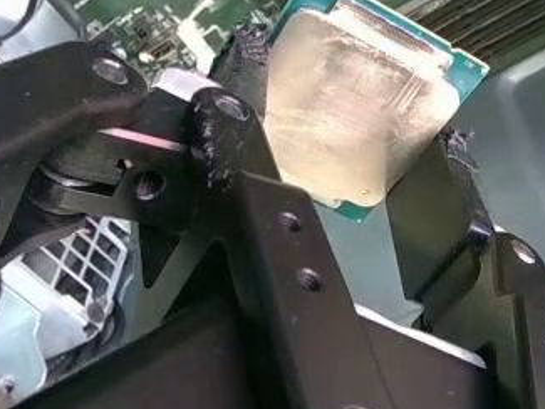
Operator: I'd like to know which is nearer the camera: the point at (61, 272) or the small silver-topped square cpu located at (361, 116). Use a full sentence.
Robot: In the depth comparison of the point at (61, 272) and the small silver-topped square cpu located at (361, 116), the closer one is the small silver-topped square cpu located at (361, 116).
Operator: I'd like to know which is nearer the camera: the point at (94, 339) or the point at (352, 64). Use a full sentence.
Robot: In the depth comparison of the point at (94, 339) and the point at (352, 64), the closer one is the point at (352, 64).
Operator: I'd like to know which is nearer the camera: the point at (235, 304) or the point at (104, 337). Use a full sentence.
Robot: In the depth comparison of the point at (235, 304) and the point at (104, 337), the closer one is the point at (235, 304).
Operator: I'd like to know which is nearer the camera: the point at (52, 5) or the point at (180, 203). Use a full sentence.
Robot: In the depth comparison of the point at (52, 5) and the point at (180, 203), the closer one is the point at (180, 203).
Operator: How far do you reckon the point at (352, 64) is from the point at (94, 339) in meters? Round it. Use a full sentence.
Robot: The distance separating the point at (352, 64) and the point at (94, 339) is roughly 0.27 meters.
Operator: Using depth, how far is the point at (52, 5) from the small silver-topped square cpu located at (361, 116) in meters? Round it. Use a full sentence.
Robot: From the point at (52, 5) to the small silver-topped square cpu located at (361, 116) it is 0.21 meters.
